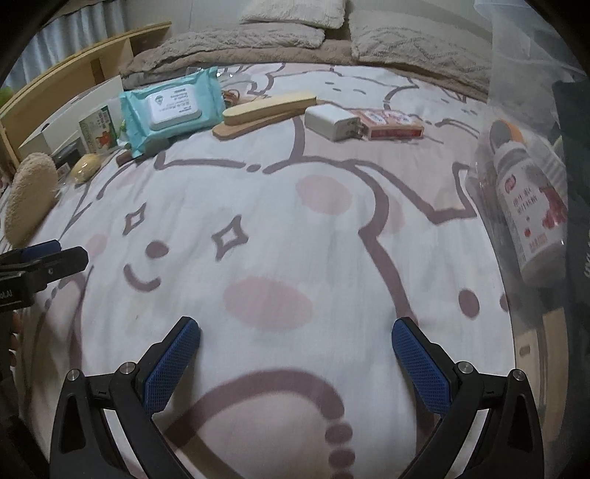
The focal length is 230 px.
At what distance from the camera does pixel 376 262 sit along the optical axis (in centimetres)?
12.8

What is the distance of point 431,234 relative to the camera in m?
0.140

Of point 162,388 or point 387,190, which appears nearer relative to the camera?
point 162,388

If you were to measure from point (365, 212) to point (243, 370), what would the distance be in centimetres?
12.6

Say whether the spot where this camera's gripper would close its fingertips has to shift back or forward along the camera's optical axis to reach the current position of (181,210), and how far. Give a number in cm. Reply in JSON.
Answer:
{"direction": "forward", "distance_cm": 2.8}

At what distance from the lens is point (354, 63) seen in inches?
19.20

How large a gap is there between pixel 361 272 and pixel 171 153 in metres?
0.242

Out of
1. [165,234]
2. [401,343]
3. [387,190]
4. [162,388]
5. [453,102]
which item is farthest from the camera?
[453,102]

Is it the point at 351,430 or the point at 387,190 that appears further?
the point at 387,190

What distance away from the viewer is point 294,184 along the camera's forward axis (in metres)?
0.173

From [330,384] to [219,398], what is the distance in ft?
0.168

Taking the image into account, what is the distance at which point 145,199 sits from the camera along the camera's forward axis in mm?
170

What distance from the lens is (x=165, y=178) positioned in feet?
0.611

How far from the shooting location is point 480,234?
140mm

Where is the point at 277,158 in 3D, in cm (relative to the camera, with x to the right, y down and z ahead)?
(-1.9, -8.8, 19.7)

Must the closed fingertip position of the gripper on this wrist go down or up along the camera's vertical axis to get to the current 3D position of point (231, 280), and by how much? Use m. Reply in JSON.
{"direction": "up", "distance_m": 0.021}

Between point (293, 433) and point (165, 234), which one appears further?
point (165, 234)

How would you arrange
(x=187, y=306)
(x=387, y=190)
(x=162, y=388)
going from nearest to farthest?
1. (x=162, y=388)
2. (x=187, y=306)
3. (x=387, y=190)

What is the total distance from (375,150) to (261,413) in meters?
0.240

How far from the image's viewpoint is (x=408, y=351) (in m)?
0.084

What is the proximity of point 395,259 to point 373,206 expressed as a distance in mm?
48

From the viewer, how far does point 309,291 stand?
118mm

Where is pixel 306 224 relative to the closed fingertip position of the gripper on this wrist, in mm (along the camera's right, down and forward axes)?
(5, -55, 17)

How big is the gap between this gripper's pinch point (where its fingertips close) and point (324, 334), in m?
0.028

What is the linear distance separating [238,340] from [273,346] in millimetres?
17

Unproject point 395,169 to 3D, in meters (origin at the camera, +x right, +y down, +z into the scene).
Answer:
(0.090, -0.077, 0.187)

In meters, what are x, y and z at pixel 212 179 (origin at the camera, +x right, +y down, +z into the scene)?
(-0.074, -0.064, 0.180)
